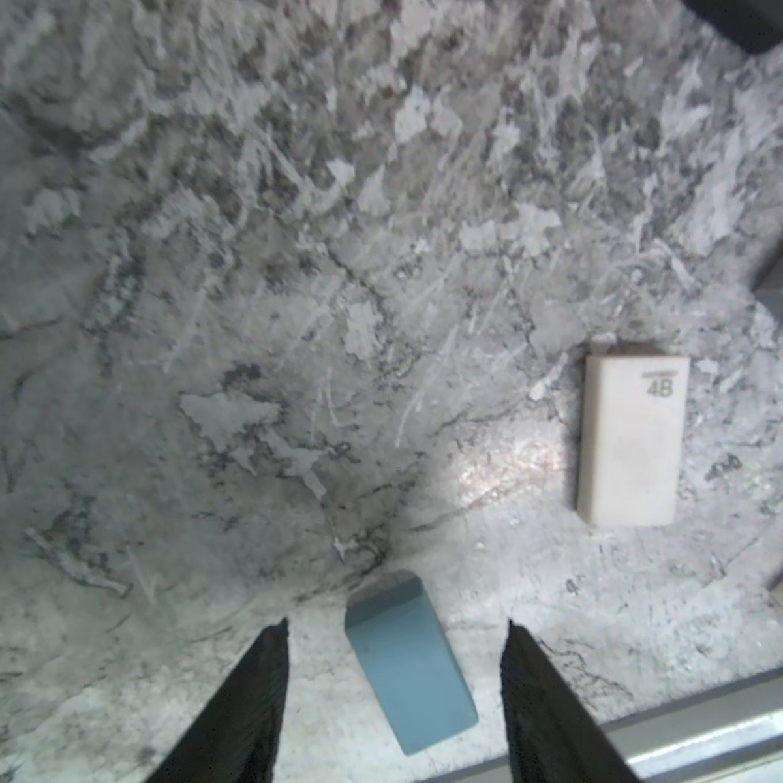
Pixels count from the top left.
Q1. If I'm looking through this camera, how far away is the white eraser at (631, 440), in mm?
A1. That's 116mm.

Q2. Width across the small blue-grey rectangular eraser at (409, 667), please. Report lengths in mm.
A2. 25mm, roughly.

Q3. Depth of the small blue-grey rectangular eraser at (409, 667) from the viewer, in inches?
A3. I'd estimate 4.9in.

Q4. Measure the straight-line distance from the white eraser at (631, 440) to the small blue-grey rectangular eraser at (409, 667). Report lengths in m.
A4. It's about 0.085m.

